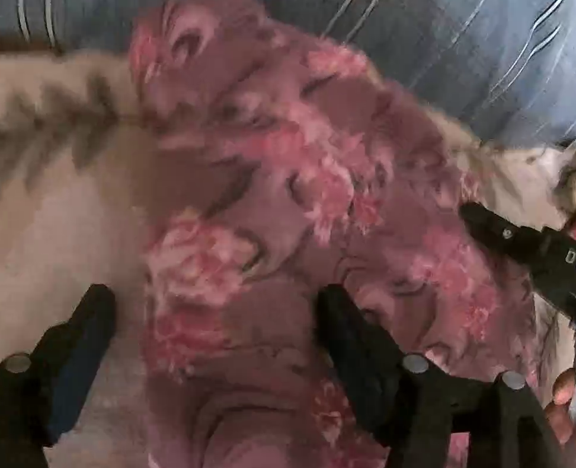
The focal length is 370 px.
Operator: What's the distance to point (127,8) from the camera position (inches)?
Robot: Roughly 5.1 in.
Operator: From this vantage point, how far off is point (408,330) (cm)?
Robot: Roughly 12.4 cm.
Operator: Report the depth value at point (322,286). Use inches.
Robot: Roughly 4.5 in.
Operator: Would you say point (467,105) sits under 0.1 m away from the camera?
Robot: No.
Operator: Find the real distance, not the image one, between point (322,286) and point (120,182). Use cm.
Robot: Roughly 7.8 cm.
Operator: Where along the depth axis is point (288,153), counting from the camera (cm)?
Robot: Roughly 11.6 cm.
